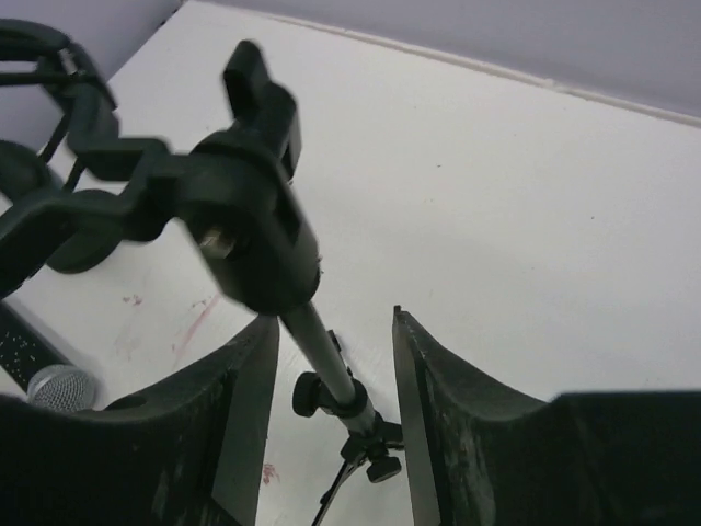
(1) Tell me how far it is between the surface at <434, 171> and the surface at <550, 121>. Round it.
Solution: 5 inches
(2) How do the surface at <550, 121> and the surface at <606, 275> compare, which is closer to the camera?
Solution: the surface at <606, 275>
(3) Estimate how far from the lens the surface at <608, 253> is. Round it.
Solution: 15 inches
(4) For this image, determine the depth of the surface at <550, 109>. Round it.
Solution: 18 inches
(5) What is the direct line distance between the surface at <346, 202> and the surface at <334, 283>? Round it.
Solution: 4 inches
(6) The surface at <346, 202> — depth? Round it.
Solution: 18 inches
